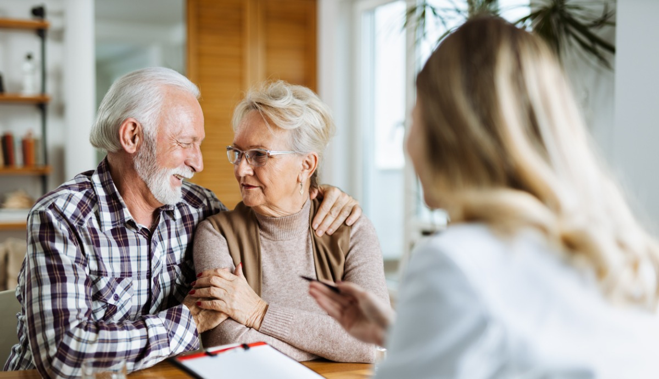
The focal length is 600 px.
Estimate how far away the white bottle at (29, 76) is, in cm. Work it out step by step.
Edges: (29, 51), (29, 95)
Actual size ≈ 34.5 cm
Size in pixels = 95 - 51 = 44 px
Depth = focal length × actual size / size in pixels = 600 × 34.5 / 44 = 470.5 cm
